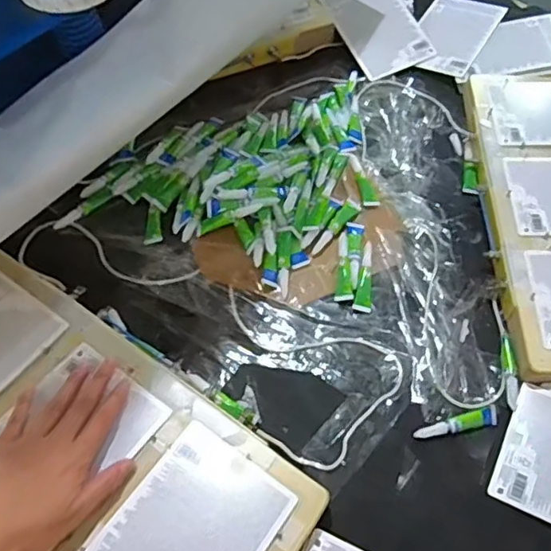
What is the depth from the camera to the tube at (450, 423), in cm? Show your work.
Opposite edges: (412, 435), (496, 414)
Physical size parallel to the image plane ≈ 8.4 cm
Apparent size = √((496 - 412)² + (435 - 414)²) = 87 px
Focal length ≈ 570 px
Distance = focal length · physical size / apparent size = 570 · 8.4 / 87 = 55.0 cm
